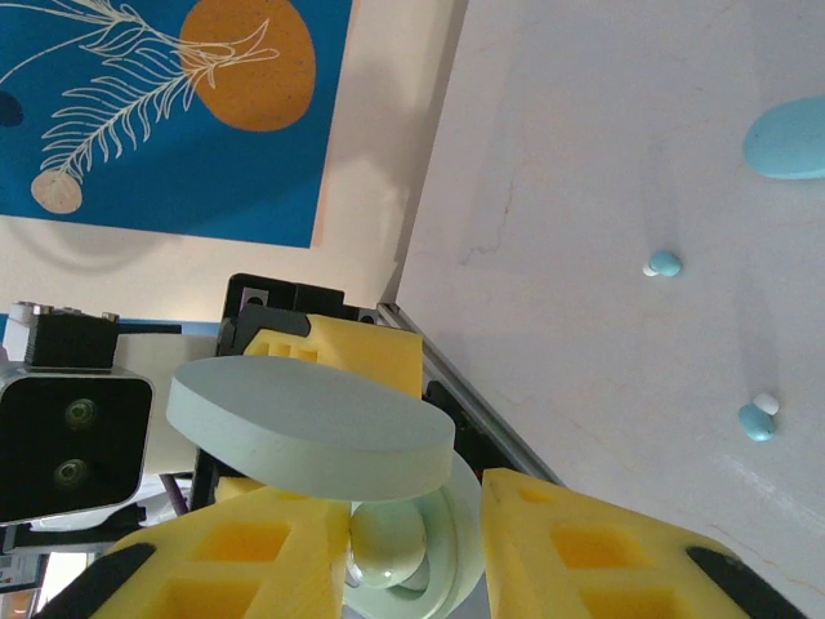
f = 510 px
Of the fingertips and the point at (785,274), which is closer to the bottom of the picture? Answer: The fingertips
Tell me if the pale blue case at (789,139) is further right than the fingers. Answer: Yes
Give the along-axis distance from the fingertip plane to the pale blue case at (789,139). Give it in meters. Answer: 0.217 meters
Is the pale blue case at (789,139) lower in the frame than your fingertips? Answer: No
